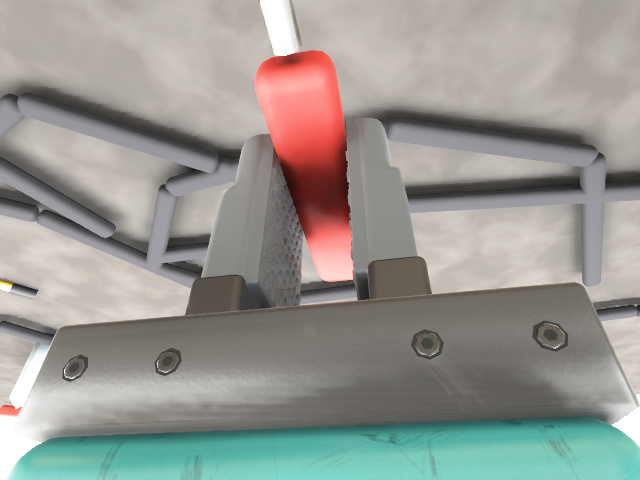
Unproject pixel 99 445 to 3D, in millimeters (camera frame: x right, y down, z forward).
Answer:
(-34, 32, 62)

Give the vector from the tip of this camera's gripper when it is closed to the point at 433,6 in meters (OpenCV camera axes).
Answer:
(0.064, -0.111, 0.097)

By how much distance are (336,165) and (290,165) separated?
13 millimetres

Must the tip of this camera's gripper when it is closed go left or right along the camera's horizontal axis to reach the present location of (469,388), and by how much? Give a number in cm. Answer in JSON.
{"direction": "right", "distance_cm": 2.0}

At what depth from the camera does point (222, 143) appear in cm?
30.3

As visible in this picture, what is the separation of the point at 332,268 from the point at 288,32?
8.5 centimetres

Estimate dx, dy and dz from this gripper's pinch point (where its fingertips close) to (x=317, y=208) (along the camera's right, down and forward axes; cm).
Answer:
(-0.2, 1.2, -0.6)

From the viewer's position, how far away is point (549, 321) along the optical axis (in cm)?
6.0

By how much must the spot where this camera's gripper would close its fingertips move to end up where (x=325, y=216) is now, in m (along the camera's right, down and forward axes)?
(0.001, 0.014, -0.003)

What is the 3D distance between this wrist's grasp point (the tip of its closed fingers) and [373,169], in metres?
0.034

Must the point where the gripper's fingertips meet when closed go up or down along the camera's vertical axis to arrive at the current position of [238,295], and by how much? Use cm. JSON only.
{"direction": "down", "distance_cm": 3.3}

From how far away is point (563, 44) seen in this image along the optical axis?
0.243 meters

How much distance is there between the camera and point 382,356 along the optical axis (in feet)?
0.203

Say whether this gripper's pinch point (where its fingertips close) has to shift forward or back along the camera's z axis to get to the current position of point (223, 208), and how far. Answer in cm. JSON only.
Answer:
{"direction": "back", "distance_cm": 3.0}

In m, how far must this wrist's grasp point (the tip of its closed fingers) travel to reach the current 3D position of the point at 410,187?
0.222

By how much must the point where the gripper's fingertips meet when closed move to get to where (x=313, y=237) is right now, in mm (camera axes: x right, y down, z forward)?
(-3, 20, 6)

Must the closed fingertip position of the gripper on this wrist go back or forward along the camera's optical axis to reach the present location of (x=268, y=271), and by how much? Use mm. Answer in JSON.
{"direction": "back", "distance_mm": 38}

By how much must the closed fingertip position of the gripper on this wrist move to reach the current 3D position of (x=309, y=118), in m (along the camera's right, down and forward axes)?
(-0.003, -0.009, -0.031)

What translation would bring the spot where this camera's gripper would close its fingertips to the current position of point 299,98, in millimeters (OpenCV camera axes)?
(-6, -12, -35)
